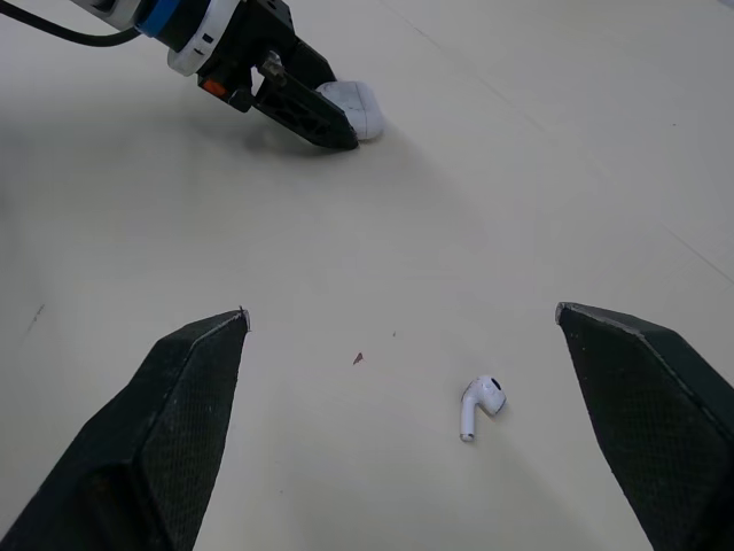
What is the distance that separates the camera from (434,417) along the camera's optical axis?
0.676 ft

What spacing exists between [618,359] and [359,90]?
295 mm

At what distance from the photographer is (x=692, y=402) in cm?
6.2

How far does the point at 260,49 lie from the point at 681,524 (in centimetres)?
29.8

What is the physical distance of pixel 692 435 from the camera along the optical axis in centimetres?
6.2

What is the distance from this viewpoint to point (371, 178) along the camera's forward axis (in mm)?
307

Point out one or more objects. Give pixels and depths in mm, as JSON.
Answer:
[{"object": "earbud", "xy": [483, 389], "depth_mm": 210}, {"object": "case", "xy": [352, 107], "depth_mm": 316}]

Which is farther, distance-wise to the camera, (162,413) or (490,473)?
(490,473)

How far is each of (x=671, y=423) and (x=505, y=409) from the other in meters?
0.15

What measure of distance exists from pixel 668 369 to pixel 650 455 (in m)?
0.01

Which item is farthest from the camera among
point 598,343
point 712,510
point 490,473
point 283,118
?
point 283,118

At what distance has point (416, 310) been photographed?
0.800 feet

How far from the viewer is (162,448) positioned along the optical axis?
0.06 m

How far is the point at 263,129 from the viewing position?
0.32 meters

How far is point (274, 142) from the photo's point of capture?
12.48 inches

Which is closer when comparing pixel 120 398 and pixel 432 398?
pixel 120 398

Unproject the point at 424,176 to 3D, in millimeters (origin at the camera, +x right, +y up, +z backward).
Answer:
(39, 71, -314)

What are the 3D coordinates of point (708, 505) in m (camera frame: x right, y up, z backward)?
(0.046, -0.031, -0.060)
